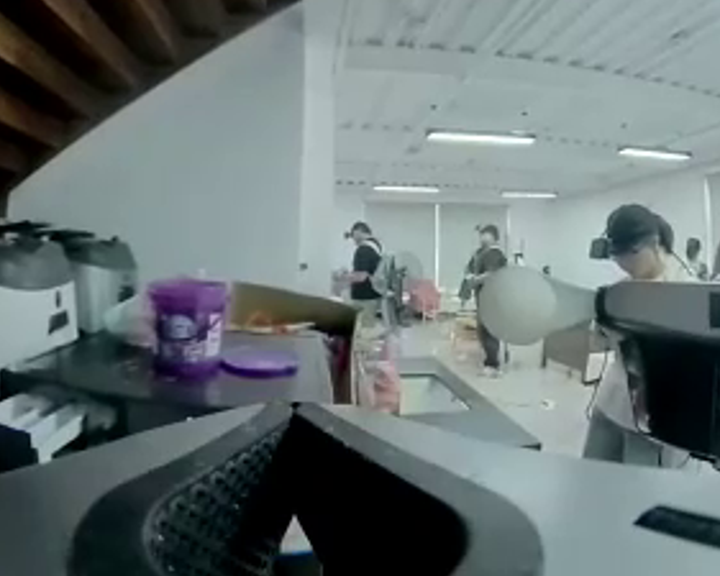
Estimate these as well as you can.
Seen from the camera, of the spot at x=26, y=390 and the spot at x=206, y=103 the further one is the spot at x=206, y=103.
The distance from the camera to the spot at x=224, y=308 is 2.4 ft.
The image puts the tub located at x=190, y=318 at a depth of 2.2 ft.
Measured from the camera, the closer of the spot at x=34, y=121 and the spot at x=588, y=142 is the spot at x=34, y=121.
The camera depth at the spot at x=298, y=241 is 6.5 ft.
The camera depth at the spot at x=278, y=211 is 6.4 ft.
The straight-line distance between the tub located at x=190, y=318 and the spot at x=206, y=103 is 5.2 ft.
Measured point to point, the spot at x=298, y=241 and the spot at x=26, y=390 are 5.1 ft apart.
